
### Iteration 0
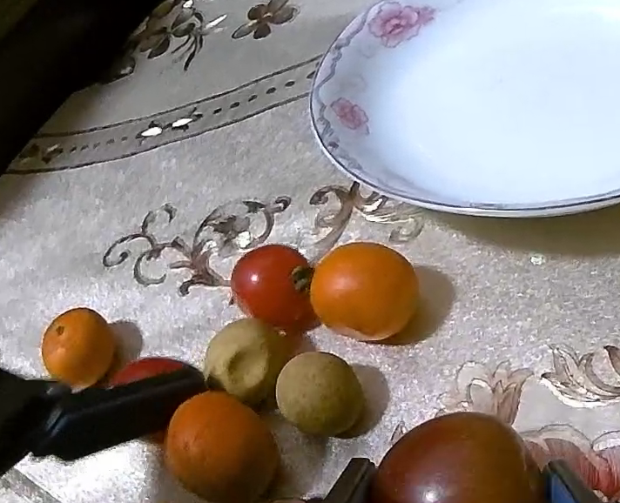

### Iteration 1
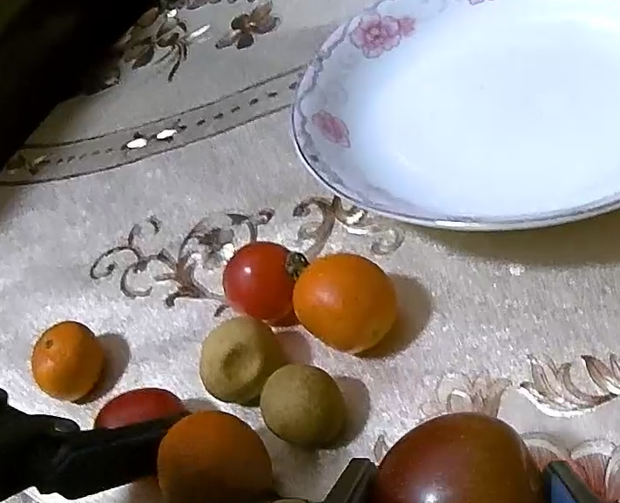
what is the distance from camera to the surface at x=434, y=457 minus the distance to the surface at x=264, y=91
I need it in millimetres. -215 millimeters
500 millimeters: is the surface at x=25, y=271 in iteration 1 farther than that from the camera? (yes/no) No
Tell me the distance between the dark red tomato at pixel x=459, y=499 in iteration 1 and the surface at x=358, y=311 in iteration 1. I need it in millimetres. 89 millimeters
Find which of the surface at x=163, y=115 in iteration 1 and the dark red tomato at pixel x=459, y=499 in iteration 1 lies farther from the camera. The surface at x=163, y=115 in iteration 1
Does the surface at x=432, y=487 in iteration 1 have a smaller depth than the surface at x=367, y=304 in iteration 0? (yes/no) Yes
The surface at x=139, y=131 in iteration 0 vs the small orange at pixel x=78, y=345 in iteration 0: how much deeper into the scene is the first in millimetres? 121 millimeters
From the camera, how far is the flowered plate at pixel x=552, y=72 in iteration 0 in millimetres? 246 millimeters
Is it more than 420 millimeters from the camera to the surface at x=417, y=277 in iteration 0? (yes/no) No
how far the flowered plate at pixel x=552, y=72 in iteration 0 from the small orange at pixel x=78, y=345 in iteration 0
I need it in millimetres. 216 millimeters
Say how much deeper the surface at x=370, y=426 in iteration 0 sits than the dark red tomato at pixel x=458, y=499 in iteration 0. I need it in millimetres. 77 millimeters
